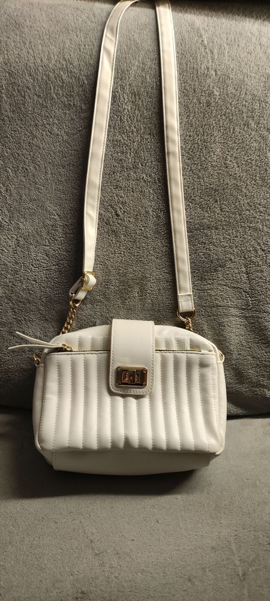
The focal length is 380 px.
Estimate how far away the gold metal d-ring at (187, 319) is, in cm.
50.5
